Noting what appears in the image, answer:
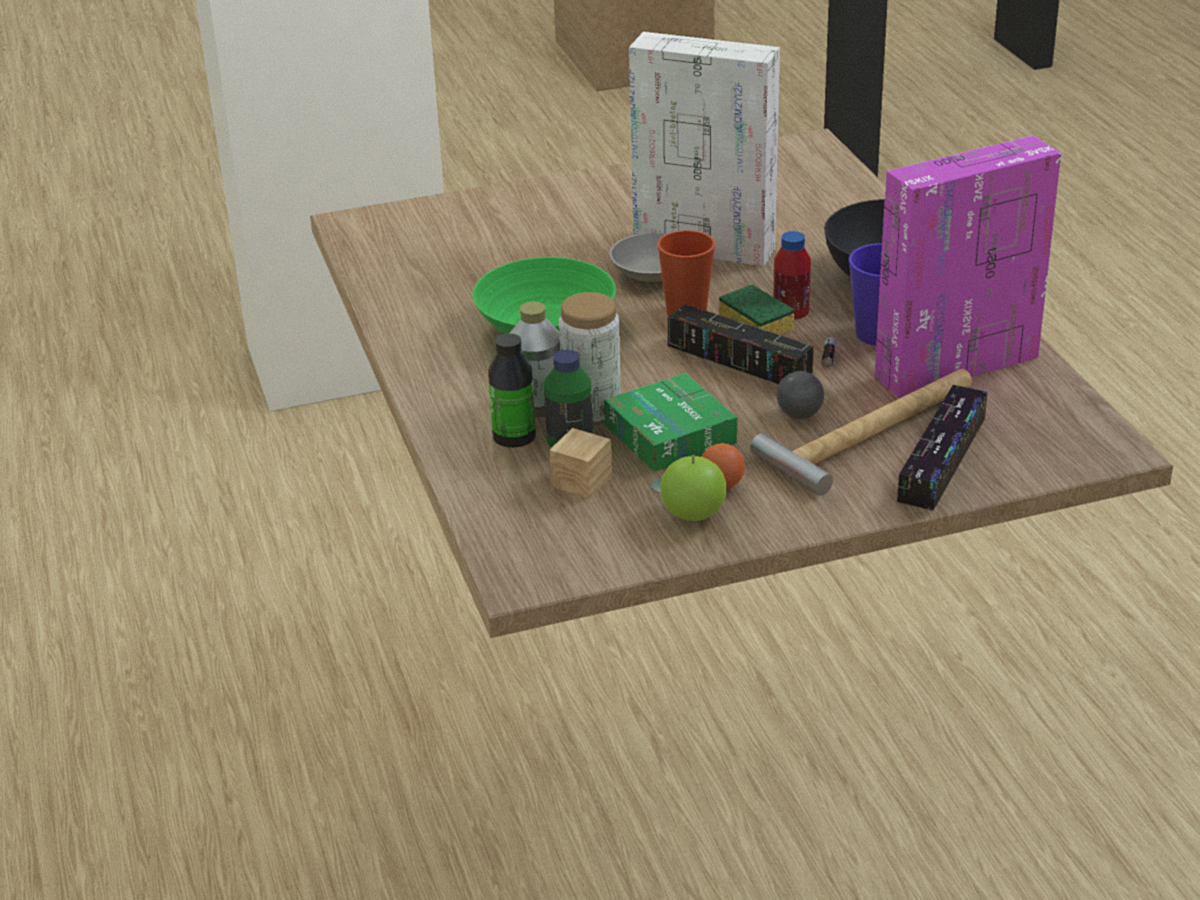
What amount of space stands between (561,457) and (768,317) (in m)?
0.414

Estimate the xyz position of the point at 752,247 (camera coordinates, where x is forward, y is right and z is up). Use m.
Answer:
(2.623, 0.206, 0.273)

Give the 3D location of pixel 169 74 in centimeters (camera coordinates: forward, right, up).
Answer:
(547.8, -121.3, 105.8)

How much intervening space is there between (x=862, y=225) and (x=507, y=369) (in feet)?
2.139

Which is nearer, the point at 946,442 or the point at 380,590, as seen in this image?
the point at 946,442

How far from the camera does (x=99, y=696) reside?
10.700 ft

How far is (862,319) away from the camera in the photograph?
2.439m

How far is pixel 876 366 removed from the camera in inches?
93.67

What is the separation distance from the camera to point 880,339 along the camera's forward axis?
7.718 feet

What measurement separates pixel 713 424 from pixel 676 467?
13.5 centimetres

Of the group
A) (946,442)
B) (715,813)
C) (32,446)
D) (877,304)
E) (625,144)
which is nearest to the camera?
(946,442)

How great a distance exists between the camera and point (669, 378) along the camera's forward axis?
7.648 ft

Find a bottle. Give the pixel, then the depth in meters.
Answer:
(511,394), 2.243 meters

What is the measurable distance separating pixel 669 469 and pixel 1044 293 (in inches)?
22.06

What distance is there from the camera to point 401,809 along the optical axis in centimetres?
301.8

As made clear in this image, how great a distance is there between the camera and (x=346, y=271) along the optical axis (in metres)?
2.657

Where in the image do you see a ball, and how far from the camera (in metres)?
(727, 462), 2.168 metres

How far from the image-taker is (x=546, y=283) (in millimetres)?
2563

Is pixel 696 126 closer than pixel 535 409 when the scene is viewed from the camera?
No
